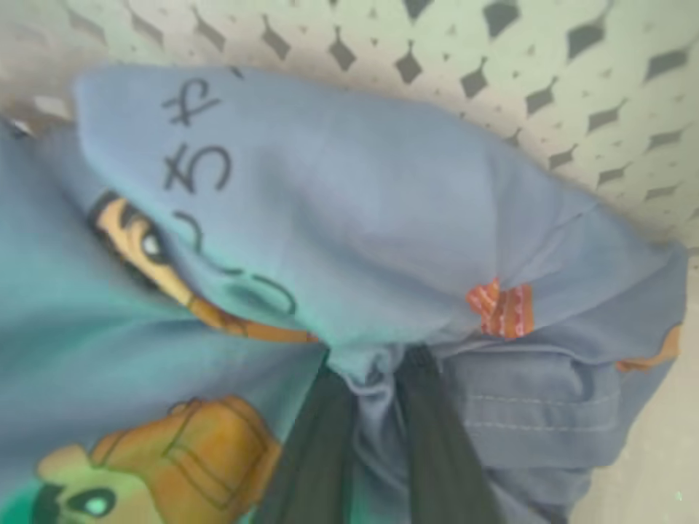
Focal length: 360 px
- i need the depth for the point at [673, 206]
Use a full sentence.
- The distance between the lens and the point at [673, 206] is 0.069m.
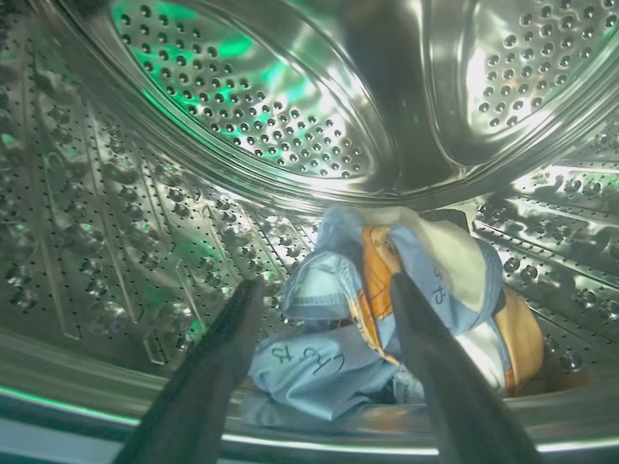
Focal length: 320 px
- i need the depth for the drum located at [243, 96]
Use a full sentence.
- The distance between the lens and the drum located at [243, 96] is 0.316m.
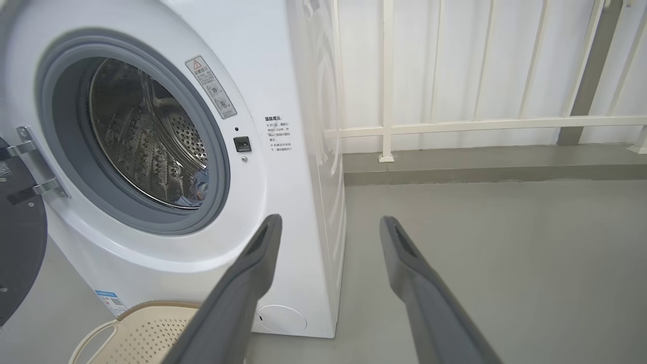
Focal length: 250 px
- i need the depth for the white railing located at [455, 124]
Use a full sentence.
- The distance between the lens and the white railing located at [455, 124] is 1.002m.
